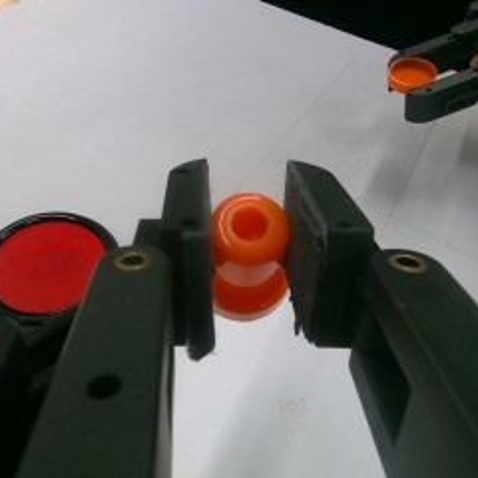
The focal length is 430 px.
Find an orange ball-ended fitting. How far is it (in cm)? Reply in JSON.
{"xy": [249, 228], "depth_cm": 10.4}
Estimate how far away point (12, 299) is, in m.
0.195
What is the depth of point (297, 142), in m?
0.321
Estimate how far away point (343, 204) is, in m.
0.089
